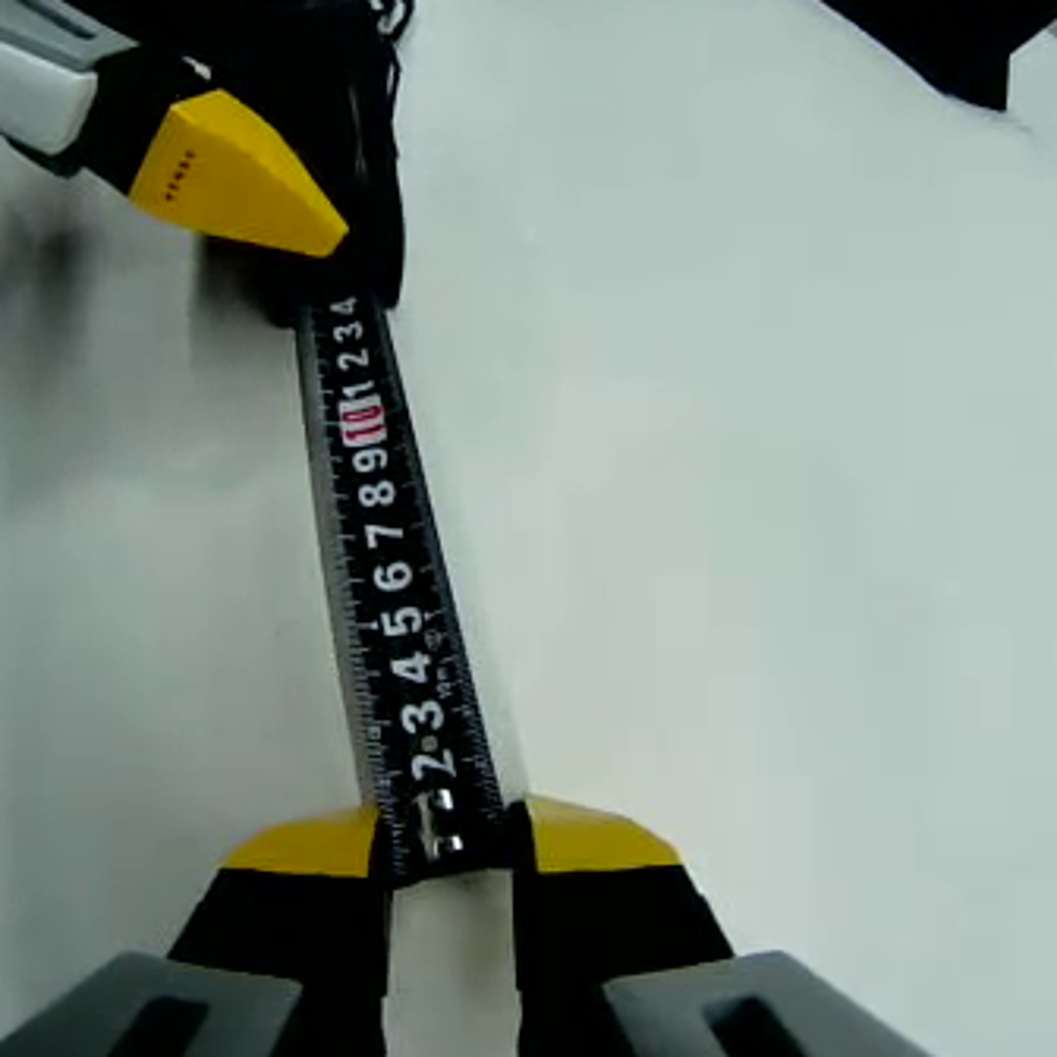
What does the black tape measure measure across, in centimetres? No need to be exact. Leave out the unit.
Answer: 2
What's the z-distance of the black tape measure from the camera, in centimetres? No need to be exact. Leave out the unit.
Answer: 11
